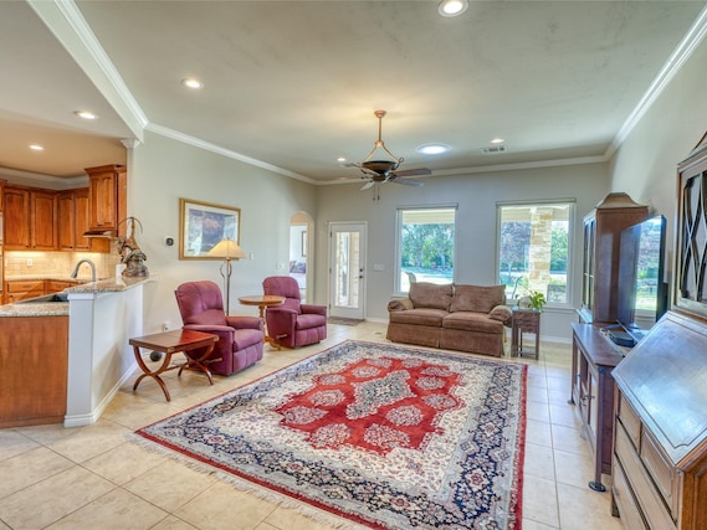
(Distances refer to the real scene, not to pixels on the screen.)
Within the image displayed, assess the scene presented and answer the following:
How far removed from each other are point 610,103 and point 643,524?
12.0ft

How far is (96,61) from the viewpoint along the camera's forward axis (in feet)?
8.59

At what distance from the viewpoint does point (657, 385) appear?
4.94 ft

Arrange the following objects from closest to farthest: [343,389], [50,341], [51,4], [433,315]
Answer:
[51,4], [50,341], [343,389], [433,315]

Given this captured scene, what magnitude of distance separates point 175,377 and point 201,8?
333 cm

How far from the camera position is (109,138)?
157 inches

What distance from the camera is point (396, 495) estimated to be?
6.46ft

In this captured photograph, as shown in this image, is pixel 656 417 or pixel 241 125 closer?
pixel 656 417

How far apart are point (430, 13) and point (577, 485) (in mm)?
3014

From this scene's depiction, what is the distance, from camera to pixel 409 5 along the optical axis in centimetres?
216

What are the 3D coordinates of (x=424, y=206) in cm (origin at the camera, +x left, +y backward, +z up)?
(-130, -654, 108)

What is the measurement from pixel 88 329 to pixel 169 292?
1890mm

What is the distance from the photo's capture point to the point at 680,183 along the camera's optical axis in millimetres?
1825

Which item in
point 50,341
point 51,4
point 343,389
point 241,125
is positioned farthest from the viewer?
point 241,125

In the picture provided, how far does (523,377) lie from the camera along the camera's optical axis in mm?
3953

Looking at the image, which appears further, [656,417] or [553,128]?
[553,128]

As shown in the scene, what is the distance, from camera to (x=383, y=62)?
9.17 feet

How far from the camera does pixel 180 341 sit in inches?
126

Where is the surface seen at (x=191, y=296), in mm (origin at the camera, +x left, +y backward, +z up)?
(1818, -3900, -350)

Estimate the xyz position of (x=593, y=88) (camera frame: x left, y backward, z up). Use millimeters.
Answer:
(-2165, -3262, 1597)

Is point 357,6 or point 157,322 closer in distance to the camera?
point 357,6

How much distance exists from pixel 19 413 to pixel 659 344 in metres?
4.17

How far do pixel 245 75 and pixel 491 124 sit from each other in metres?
2.78
